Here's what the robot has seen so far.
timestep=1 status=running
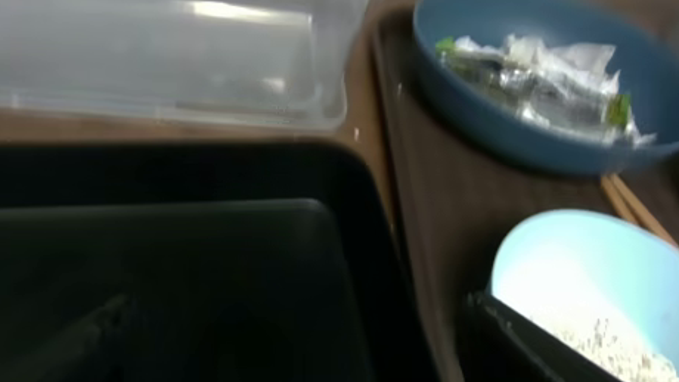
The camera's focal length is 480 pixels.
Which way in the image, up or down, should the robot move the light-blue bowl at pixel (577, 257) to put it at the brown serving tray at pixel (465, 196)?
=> up
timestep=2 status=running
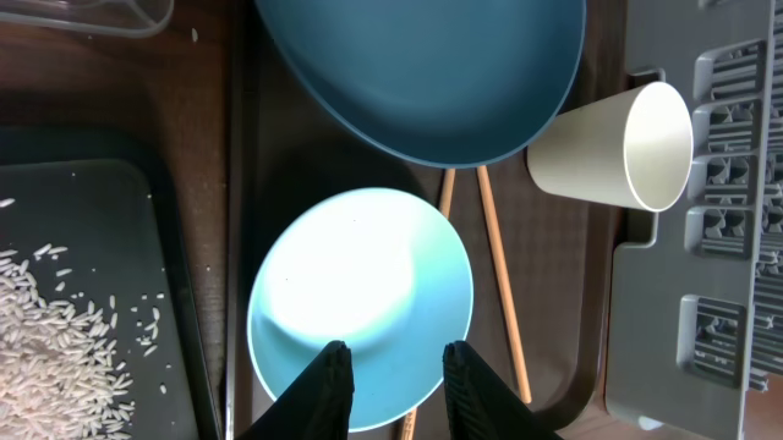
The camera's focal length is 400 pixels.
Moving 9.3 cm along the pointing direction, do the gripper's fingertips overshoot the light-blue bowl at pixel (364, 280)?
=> nope
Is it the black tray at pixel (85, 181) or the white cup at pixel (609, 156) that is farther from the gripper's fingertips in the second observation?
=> the white cup
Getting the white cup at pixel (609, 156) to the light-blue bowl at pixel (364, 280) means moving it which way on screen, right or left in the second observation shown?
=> left
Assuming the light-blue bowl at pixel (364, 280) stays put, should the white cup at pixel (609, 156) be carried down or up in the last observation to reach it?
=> down
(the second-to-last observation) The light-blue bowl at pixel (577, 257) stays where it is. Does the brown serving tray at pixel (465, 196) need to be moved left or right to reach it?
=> right
